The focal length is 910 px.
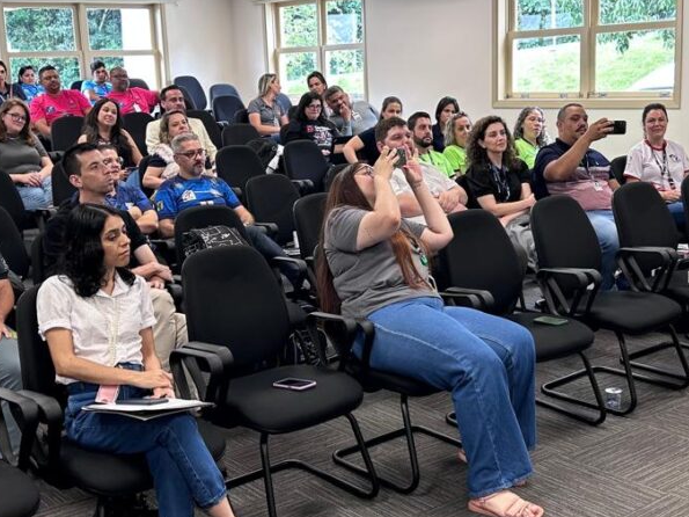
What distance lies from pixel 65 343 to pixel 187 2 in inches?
429

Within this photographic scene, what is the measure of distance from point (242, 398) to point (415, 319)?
2.06ft

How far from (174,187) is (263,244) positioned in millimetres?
595

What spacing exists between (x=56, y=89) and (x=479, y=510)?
22.4 ft

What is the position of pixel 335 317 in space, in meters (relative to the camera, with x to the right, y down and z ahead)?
(-0.03, 0.19, 3.04)

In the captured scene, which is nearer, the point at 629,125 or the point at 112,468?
the point at 112,468

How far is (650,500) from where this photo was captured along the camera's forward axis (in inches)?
117

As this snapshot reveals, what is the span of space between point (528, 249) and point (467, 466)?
181 cm

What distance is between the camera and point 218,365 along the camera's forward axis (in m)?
2.63

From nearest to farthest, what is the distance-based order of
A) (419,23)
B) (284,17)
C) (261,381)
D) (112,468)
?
(112,468)
(261,381)
(419,23)
(284,17)

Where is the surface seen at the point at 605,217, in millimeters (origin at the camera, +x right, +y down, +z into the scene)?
(1422, -224, 4934)

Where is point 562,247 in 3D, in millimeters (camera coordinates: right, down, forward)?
(946, -48, 3940)

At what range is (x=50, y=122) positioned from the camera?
27.2ft

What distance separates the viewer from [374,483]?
304 cm

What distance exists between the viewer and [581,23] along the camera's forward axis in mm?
8406

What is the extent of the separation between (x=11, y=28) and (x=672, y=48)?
8130 millimetres

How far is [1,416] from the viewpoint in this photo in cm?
253

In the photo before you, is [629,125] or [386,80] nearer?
[629,125]

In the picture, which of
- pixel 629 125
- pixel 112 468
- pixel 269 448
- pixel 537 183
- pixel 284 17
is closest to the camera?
pixel 112 468

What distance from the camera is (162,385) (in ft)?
8.30

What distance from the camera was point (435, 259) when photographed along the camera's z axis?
11.8 feet

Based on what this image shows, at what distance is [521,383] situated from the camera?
3094 millimetres

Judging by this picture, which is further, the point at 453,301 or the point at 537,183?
the point at 537,183
